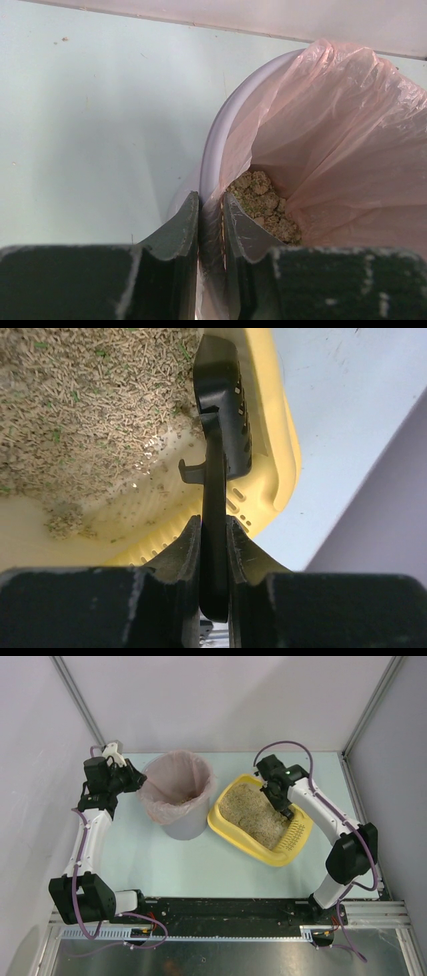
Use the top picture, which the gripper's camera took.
Q: Fingertips: closer than 10 inches to the pink bag at column 333, row 133?
A: yep
